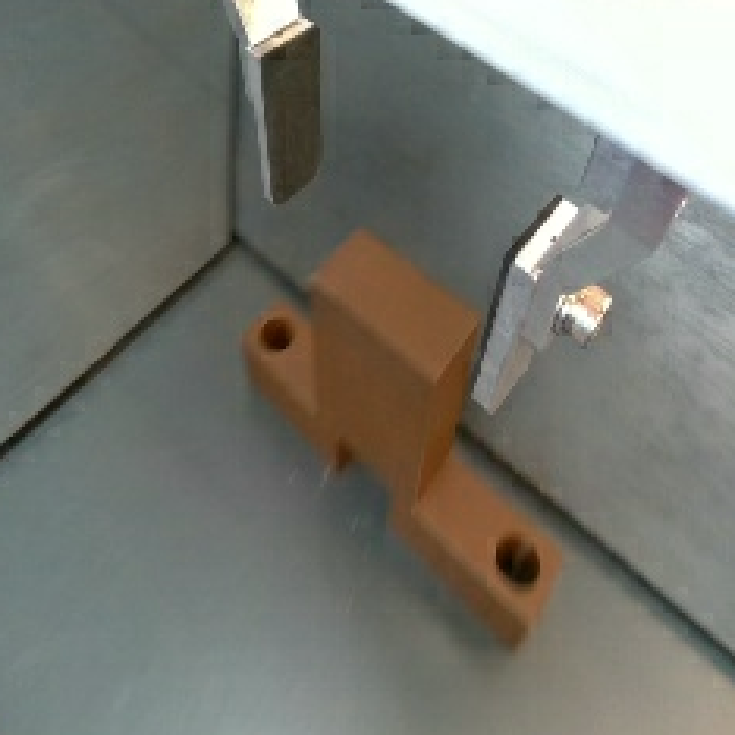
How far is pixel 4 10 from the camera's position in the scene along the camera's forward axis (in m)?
0.259

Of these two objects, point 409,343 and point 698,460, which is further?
point 698,460

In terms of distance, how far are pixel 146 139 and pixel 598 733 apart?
1.118 feet

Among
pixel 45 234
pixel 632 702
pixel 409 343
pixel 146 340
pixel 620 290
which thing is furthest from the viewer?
pixel 146 340

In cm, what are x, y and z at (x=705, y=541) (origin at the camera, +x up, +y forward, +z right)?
(-5.9, 22.3, 15.1)

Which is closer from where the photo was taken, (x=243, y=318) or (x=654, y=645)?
(x=654, y=645)

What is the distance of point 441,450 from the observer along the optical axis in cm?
22.0

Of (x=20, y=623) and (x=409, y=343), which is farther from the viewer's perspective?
(x=20, y=623)

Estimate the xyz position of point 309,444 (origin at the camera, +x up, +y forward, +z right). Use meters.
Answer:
(-0.032, 0.271, -0.032)

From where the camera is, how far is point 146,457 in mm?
265

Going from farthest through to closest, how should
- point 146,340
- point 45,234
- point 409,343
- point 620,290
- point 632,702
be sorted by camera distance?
point 146,340
point 45,234
point 620,290
point 632,702
point 409,343

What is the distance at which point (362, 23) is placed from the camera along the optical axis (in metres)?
0.290

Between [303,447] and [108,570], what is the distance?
0.348 feet

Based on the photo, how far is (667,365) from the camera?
0.756ft

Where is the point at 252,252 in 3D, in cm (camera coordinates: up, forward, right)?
(6.1, 34.5, -8.1)

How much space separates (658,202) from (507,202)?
17.7 centimetres

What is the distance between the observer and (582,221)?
10.5 centimetres

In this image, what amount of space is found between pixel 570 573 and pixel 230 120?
0.985 feet

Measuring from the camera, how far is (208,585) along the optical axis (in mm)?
232

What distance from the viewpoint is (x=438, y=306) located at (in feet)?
0.609

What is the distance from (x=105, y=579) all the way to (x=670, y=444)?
27.1 cm

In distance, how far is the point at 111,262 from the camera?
0.962 feet

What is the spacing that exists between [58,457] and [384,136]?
0.230 metres
